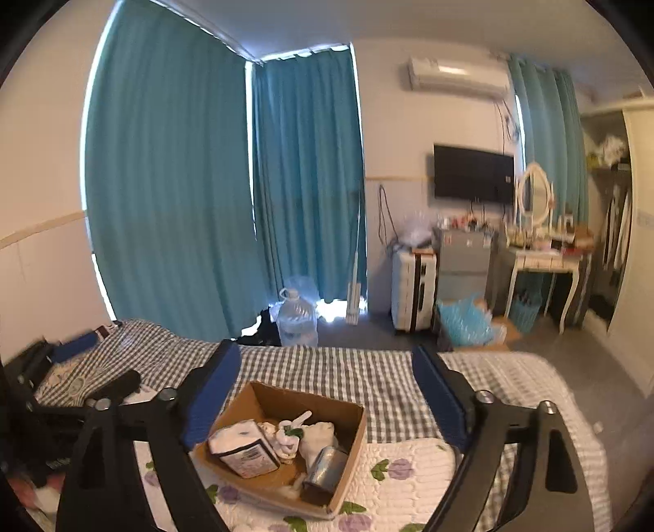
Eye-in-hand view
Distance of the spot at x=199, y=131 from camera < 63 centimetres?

no

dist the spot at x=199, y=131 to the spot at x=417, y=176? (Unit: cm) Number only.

159.9

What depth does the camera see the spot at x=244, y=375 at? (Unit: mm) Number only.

560

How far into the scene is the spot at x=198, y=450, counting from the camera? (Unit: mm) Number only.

277

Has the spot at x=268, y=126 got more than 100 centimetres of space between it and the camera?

yes

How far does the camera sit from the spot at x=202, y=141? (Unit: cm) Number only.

129.6

